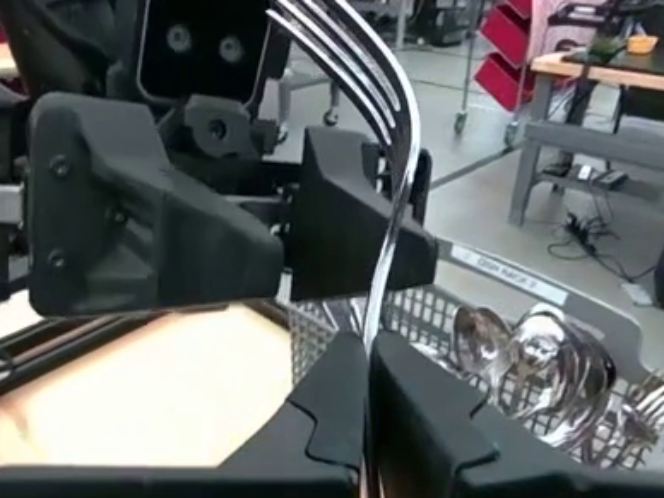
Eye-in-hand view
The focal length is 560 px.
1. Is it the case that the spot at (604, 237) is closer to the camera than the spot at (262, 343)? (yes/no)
No
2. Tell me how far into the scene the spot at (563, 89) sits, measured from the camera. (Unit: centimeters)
288.1 cm
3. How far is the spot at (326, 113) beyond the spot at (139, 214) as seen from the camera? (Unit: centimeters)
403.0 cm
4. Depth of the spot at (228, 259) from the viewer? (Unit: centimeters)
11.5 cm
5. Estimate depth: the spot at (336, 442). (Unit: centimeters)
6.2 cm
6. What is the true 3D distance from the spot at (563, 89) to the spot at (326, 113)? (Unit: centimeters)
179.6 cm
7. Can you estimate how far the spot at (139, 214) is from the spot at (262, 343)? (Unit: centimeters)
55.1 cm
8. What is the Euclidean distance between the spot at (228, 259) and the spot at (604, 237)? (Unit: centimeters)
296.0 cm
